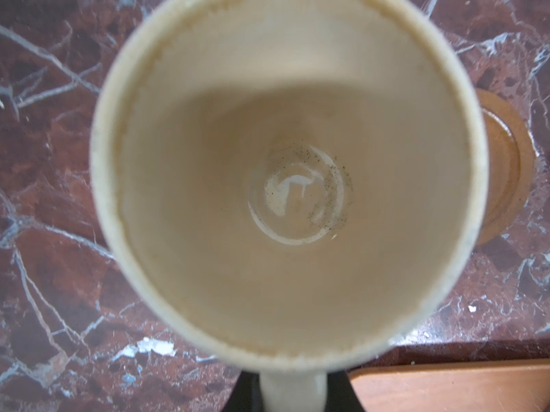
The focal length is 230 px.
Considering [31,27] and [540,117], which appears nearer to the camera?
[540,117]

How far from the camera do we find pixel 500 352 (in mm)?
178

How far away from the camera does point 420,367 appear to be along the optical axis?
179 mm

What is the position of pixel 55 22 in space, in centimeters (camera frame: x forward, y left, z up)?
(18.7, 16.2, 12.8)

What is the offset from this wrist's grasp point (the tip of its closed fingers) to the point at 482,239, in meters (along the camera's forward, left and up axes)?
(0.066, -0.148, 0.028)

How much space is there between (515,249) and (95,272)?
1.120ft

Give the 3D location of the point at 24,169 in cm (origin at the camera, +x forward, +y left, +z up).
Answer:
(20.0, 19.6, 2.7)

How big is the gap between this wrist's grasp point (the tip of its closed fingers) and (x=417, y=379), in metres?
0.167

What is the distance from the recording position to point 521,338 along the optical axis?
0.176m

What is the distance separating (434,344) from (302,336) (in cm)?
19.9

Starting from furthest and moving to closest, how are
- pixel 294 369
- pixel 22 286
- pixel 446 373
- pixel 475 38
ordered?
pixel 22 286
pixel 446 373
pixel 475 38
pixel 294 369

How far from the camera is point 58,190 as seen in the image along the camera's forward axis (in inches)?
7.84

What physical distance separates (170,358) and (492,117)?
0.309 meters

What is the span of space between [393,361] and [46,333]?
0.960 ft

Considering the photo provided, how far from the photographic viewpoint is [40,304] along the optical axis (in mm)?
211

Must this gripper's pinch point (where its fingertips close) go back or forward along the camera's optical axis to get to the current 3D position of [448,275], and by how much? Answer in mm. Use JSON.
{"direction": "back", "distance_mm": 47}

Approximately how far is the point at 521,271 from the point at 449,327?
2.81 inches

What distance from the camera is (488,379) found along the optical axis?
0.585ft

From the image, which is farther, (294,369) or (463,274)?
(463,274)

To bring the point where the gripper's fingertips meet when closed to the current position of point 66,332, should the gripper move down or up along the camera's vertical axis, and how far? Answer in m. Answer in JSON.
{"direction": "down", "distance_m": 0.049}

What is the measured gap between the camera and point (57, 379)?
21.6cm

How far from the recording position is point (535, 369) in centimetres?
17.2

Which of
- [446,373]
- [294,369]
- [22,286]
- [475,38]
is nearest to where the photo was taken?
[294,369]

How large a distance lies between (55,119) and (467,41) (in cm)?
31.7

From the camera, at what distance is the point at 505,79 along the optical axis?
0.159 meters

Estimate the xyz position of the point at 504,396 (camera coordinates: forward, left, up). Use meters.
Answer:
(0.178, -0.192, -0.149)
